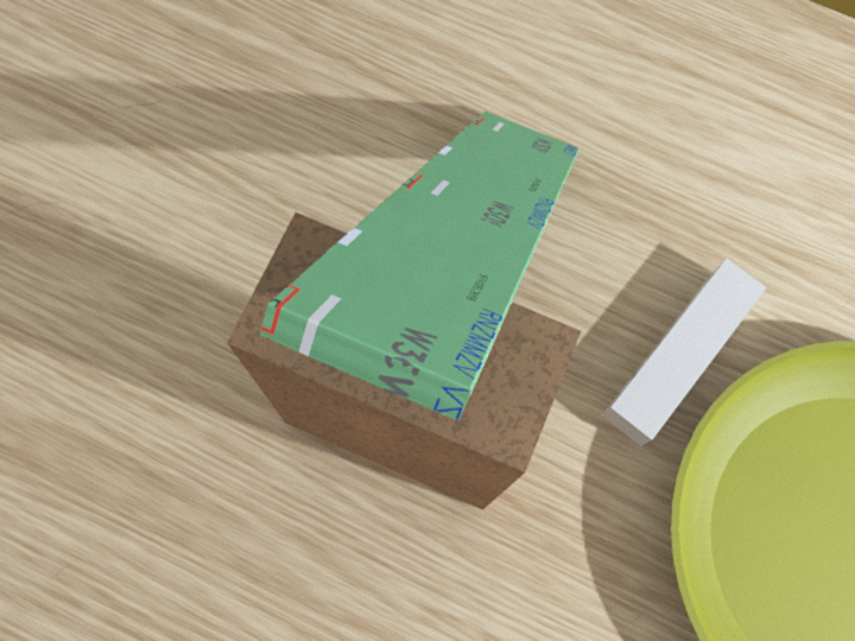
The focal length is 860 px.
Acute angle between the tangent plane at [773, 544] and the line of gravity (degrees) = 90
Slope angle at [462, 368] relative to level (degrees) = 47
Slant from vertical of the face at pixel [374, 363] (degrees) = 47
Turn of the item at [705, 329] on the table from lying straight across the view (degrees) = 50
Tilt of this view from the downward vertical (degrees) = 17
